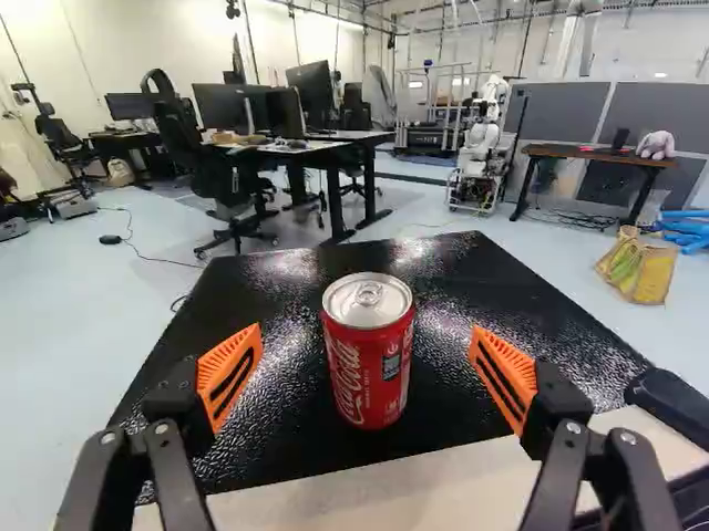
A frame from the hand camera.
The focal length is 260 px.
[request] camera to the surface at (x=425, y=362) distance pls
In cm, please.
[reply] Approx. 24.9 centimetres.
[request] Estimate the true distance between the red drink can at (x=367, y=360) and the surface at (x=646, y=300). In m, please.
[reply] Approx. 2.126 metres.
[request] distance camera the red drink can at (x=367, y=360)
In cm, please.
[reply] Approx. 15.2 centimetres.
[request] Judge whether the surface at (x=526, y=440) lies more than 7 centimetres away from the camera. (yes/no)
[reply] Yes.
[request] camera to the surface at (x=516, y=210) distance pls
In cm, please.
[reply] Approx. 264.4 centimetres.
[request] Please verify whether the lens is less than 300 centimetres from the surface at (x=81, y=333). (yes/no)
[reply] Yes.
